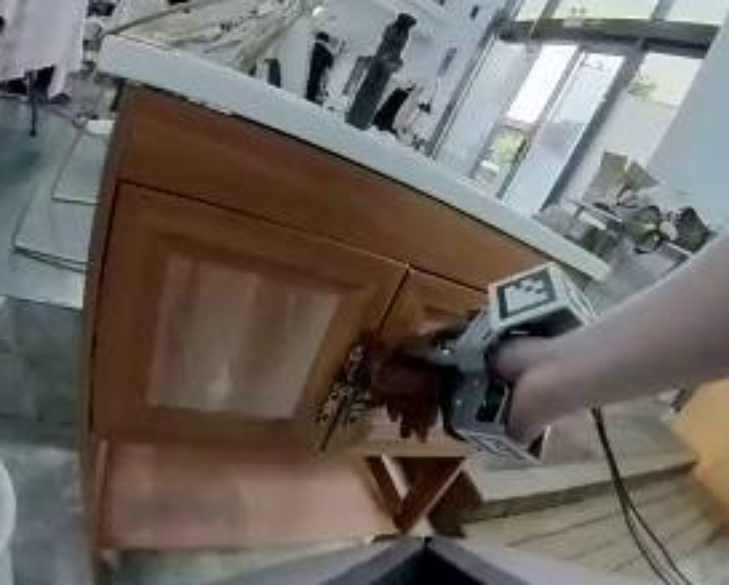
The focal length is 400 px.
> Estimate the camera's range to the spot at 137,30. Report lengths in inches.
27.0 in
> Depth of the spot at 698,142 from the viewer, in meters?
2.183 m
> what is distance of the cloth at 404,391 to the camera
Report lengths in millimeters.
420 mm
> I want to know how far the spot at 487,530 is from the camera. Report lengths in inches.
34.6 in
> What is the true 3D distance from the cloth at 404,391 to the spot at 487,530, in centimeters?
72.0 cm
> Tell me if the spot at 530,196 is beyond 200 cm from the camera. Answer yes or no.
yes
